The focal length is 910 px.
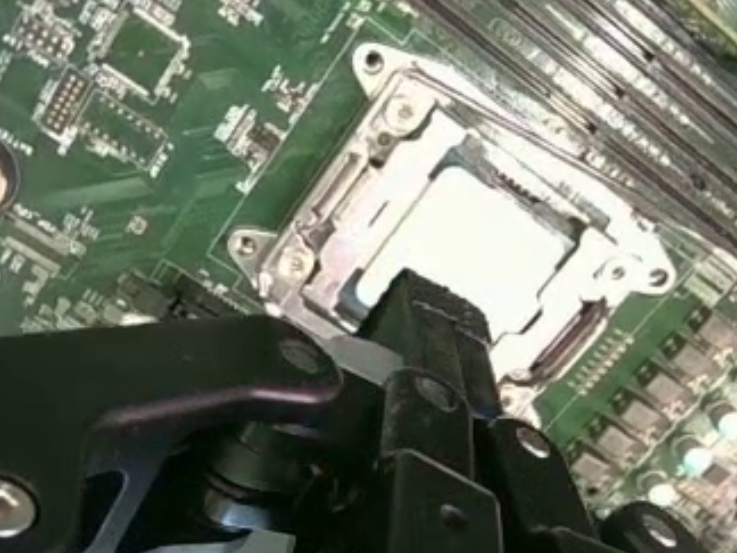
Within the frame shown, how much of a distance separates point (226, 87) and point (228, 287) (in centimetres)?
5.2

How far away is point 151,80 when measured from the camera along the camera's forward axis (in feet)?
0.738

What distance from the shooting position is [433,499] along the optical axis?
9.4 cm

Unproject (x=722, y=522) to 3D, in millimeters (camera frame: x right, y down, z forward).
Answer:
(111, 77, 275)

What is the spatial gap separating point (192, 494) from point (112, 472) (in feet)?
0.057

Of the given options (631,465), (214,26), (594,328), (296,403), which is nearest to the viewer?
(296,403)

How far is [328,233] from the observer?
235mm

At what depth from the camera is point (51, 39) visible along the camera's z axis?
0.221m

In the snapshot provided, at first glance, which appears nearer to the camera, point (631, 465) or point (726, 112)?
point (726, 112)

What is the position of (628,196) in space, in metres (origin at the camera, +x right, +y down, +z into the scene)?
(0.067, -0.020, 0.237)

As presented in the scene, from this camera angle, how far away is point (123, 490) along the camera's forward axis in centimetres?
9.4

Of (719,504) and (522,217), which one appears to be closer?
(522,217)

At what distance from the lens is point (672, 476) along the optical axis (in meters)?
0.268

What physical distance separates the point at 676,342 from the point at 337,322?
0.094 metres

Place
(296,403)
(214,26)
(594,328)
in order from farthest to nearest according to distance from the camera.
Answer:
1. (594,328)
2. (214,26)
3. (296,403)

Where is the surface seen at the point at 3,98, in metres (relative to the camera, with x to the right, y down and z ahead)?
(-0.089, -0.043, 0.226)

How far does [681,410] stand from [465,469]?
0.170m

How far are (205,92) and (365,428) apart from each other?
13.2 centimetres

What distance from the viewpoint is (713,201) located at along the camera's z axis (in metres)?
0.238

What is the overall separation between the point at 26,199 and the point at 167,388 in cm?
15.7

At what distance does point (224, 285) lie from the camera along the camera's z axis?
0.799 feet

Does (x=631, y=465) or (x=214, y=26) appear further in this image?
(x=631, y=465)

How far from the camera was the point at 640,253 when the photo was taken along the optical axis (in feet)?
0.794
